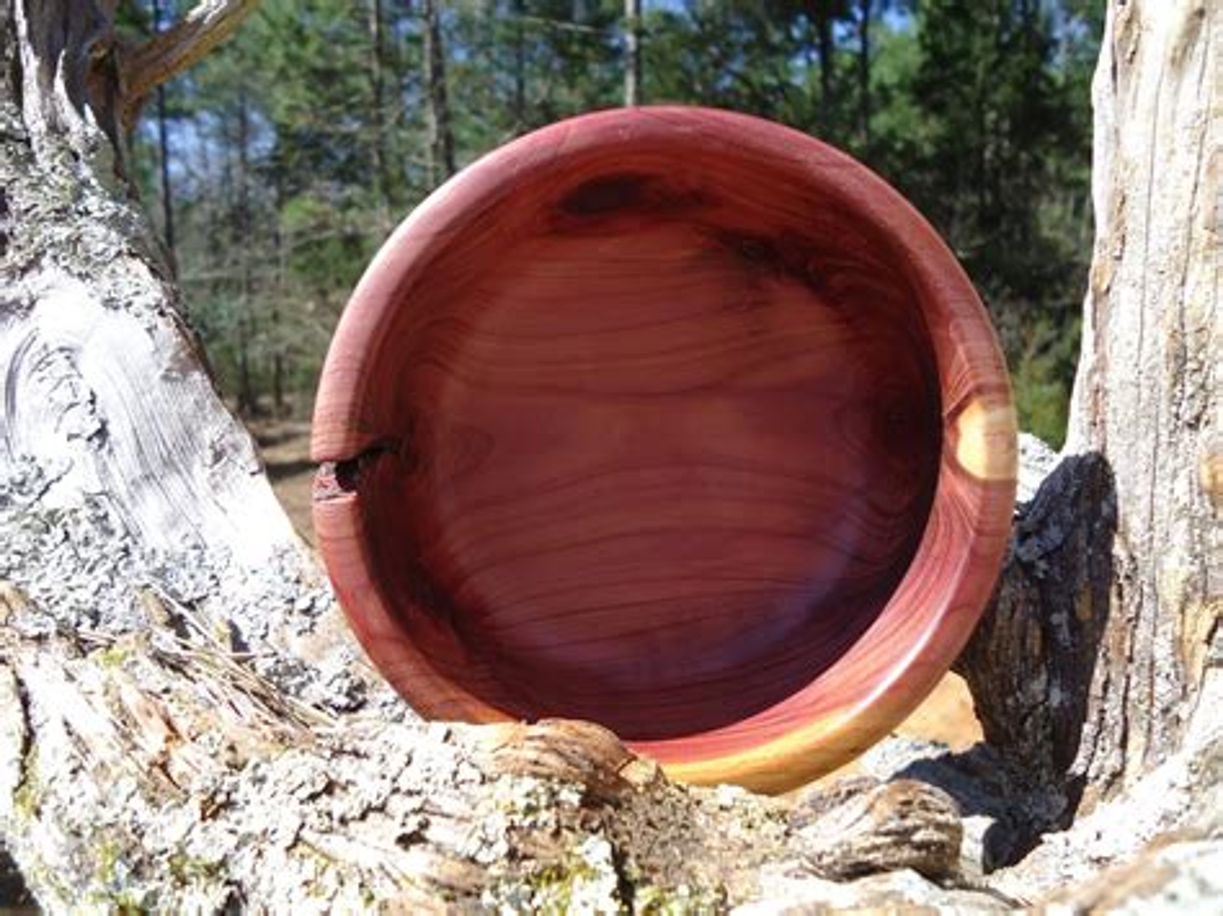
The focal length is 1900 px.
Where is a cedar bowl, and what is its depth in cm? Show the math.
Pixel: (669, 445)
Endpoints: (328, 367), (1010, 522)
Size in the image = √((1010 - 328)² + (522 - 367)²) = 699 px
Actual size ≈ 20.7 cm
Depth = focal length · actual size / size in the image = 1900 · 20.7 / 699 = 56.3 cm
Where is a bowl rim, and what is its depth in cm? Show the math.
Pixel: (948, 514)
Endpoints: (339, 323), (1004, 550)
Size in the image = √((1004 - 339)² + (550 - 323)²) = 703 px
Actual size ≈ 19.0 cm
Depth = focal length · actual size / size in the image = 1900 · 19.0 / 703 = 51.4 cm
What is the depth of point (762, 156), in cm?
51.8
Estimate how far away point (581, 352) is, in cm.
57.2
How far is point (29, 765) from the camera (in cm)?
50.0
